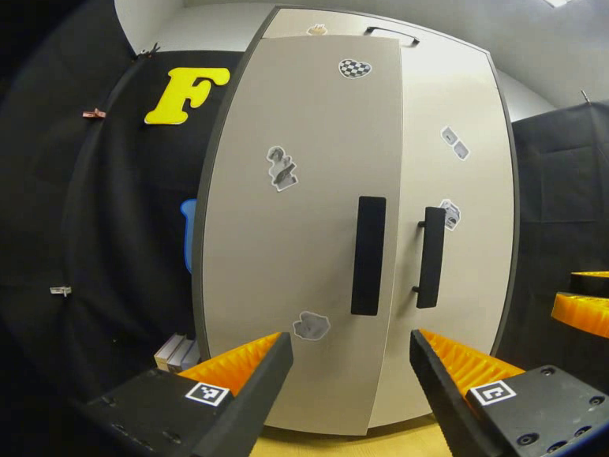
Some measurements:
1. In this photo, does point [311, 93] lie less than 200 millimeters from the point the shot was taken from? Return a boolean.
False
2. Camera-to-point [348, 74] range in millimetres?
281
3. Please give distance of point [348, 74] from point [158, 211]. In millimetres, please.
782
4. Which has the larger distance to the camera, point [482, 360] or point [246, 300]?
point [246, 300]
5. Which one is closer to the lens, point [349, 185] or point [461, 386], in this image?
point [461, 386]
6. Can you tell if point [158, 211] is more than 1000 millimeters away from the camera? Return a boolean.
False
